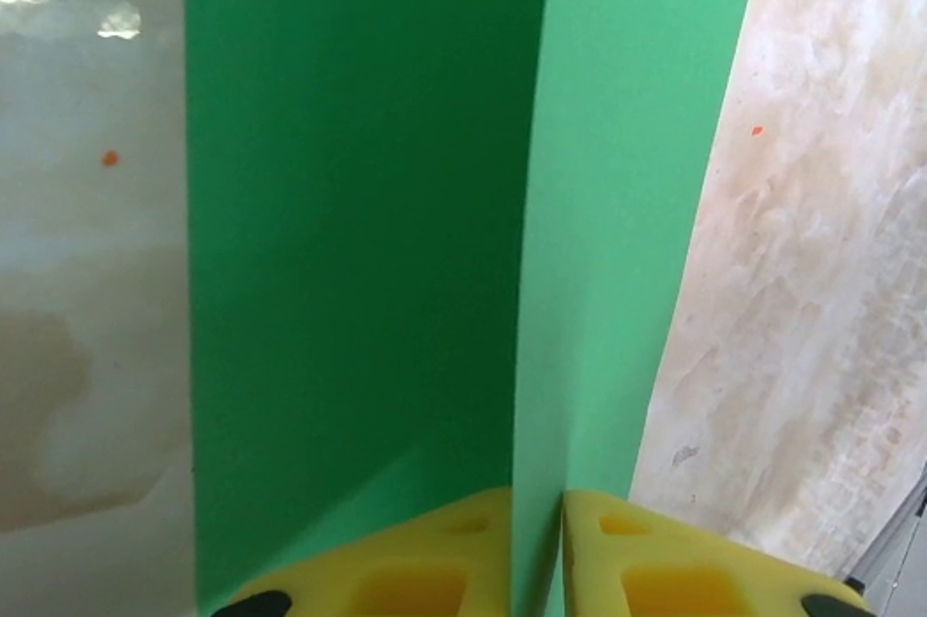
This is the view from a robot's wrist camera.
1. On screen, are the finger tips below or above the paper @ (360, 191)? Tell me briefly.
The finger tips appear below the paper @ (360, 191) in the photo.
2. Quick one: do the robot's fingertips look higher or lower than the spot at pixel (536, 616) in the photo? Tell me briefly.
In the photo, the robot's fingertips appear higher than the spot at pixel (536, 616).
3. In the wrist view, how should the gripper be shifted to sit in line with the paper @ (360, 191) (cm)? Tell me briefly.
2.3 cm left and 4.4 cm up to line up with the paper @ (360, 191).
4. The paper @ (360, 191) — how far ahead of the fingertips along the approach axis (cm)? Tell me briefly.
0.9 cm in the pointing direction.
